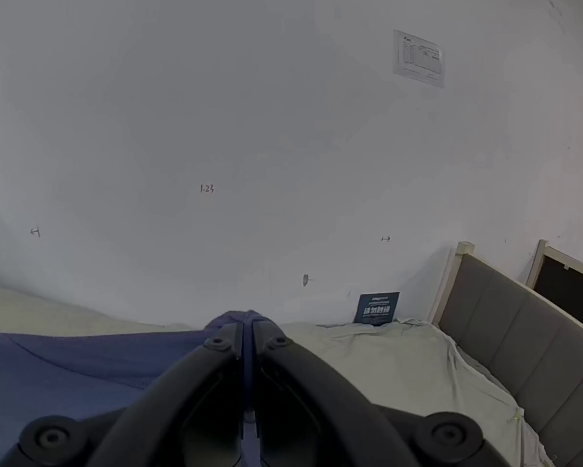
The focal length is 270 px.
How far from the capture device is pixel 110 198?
0.703 m

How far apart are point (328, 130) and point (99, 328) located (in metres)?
0.959

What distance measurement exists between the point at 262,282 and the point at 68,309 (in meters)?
0.713

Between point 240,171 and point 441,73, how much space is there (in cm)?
79.2

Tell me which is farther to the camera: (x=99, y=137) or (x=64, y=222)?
(x=64, y=222)

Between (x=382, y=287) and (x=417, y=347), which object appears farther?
(x=382, y=287)

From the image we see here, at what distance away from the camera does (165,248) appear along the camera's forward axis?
786 mm

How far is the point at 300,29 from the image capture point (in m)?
0.662

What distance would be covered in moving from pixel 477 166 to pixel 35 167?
161.6 cm

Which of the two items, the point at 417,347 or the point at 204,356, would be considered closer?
the point at 204,356

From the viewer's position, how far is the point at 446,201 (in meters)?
0.942

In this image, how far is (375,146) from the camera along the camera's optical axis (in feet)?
2.693

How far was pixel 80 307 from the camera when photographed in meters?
0.777

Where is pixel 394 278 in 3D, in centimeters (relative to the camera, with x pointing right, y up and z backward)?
(38.7, -17.0, -99.3)

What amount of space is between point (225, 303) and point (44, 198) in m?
0.718

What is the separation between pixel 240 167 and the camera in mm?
760

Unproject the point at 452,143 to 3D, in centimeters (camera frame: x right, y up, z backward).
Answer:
(60.4, 30.8, -87.7)

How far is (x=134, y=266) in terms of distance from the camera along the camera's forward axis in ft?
2.567

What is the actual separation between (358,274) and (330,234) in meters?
0.192

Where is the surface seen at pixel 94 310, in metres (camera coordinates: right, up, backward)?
(-0.689, -0.298, -0.792)

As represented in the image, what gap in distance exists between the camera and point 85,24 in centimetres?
50.3
